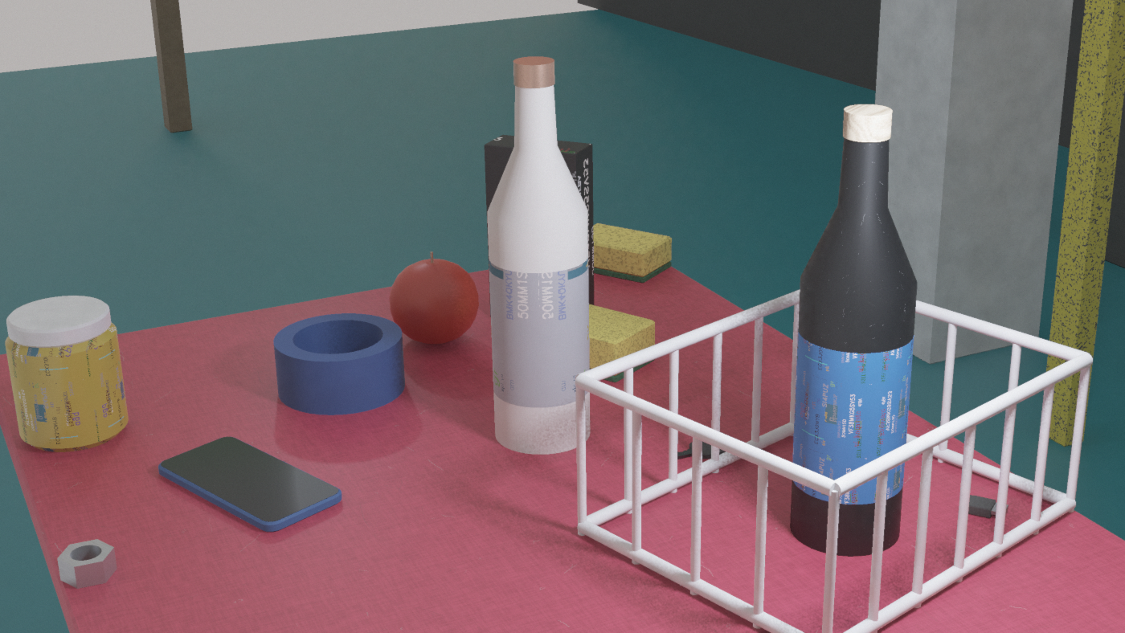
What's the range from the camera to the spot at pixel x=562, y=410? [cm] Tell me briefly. Depth: 120.2 cm.
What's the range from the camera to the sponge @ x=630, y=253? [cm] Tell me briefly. Depth: 155.9 cm.
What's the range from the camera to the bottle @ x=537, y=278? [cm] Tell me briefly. Depth: 115.8 cm.
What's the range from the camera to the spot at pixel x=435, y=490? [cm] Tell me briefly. Depth: 115.9 cm.
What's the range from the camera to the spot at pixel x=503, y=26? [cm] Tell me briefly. Depth: 595.5 cm.
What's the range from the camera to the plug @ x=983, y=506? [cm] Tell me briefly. Depth: 110.5 cm.
